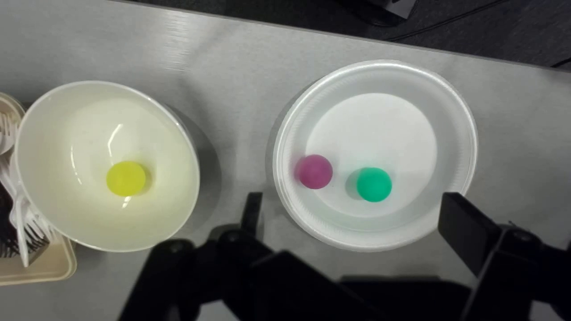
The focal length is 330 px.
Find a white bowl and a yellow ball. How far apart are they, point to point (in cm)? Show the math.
White bowl: pixel (381, 116), depth ≈ 37.3 cm
Yellow ball: pixel (126, 174), depth ≈ 36.1 cm
Offset in the image plane ≈ 29.3 cm
Depth offset = 37.3 - 36.1 = 1.2 cm
Distance = sqrt(offset in the image plane^2 + depth offset^2) = sqrt(29.3^2 + 1.2^2) = 29.3 cm
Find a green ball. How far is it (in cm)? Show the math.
Location: (373, 179)
Opposite edges: (356, 185), (391, 185)
Span in pixels = 391 - 356 = 35 px
Physical span ≈ 3.9 cm
Depth = focal length * physical span / span in pixels = 330 * 3.9 / 35 = 36.8 cm
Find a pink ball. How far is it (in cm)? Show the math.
Location: (314, 168)
Opposite edges: (301, 158), (327, 184)
Span in pixels = sqrt((327 - 301)^2 + (184 - 158)^2) = 37 px
Physical span ≈ 4.1 cm
Depth = focal length * physical span / span in pixels = 330 * 4.1 / 37 = 36.6 cm
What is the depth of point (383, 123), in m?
0.376
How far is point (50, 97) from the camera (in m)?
0.299
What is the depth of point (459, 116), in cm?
34.8
